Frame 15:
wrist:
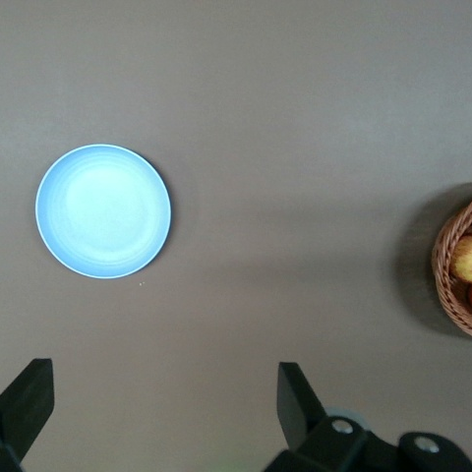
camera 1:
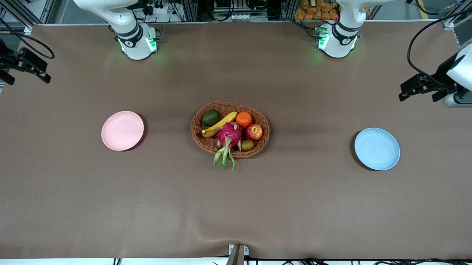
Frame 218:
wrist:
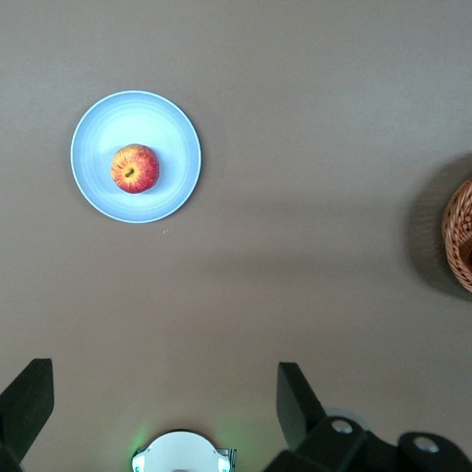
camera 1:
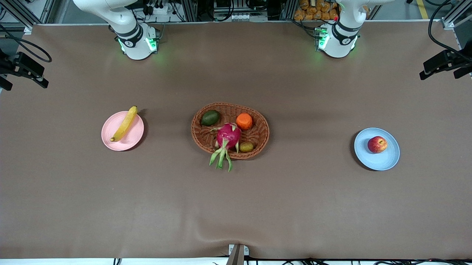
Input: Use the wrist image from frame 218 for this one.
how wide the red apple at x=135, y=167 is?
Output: approx. 2.7 in
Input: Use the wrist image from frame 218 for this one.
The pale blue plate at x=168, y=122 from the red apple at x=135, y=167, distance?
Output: approx. 3.7 in
